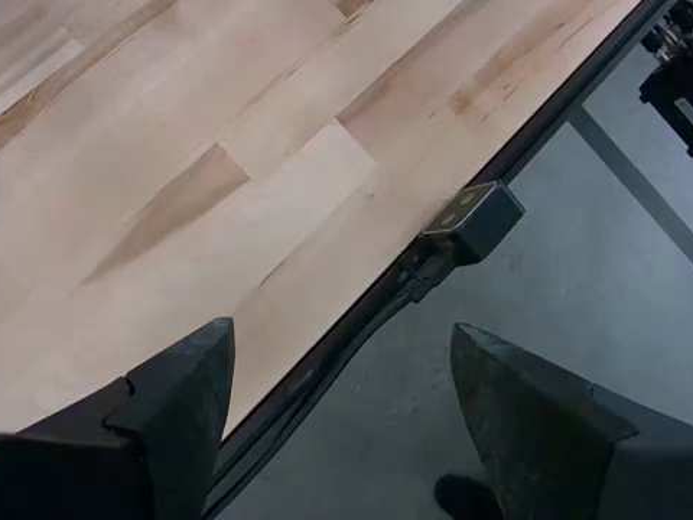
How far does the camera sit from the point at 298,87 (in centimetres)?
30.6

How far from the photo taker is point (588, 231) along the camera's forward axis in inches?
56.87

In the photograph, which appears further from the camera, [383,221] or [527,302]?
[527,302]

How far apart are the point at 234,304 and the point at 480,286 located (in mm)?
1133

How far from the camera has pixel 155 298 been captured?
270 millimetres

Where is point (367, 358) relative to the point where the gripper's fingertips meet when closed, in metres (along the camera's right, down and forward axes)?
(0.050, 0.235, 1.106)

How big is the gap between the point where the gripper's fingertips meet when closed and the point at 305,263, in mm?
190

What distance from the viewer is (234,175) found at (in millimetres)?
290

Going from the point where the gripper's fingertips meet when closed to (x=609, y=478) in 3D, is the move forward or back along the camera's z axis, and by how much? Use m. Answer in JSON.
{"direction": "back", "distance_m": 0.048}

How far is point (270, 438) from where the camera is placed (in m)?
0.282

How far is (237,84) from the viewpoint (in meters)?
0.295

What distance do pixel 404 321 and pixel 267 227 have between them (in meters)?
0.999

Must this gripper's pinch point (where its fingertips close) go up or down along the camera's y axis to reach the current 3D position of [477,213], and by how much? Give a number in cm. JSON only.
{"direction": "up", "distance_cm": 4.7}

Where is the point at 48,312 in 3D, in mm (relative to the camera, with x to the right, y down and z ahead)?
(-170, 30, 252)

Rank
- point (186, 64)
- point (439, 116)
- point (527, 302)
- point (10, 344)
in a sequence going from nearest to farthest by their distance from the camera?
point (10, 344) → point (186, 64) → point (439, 116) → point (527, 302)

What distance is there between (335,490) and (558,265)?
88.3 cm

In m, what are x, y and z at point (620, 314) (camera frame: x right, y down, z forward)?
(0.806, 0.160, 1.445)

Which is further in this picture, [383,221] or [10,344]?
[383,221]

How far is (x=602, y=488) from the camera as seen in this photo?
6.4 cm

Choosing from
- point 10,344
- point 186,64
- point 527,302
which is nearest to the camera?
point 10,344

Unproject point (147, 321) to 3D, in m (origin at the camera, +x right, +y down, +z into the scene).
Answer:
(-0.118, 0.036, 0.267)

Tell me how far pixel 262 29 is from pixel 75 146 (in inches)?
5.50

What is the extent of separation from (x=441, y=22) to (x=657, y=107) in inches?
16.93

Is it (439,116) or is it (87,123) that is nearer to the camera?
(87,123)

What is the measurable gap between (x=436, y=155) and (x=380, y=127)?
44 mm

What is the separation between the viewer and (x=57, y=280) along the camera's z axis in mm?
255

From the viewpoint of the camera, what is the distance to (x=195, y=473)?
80mm
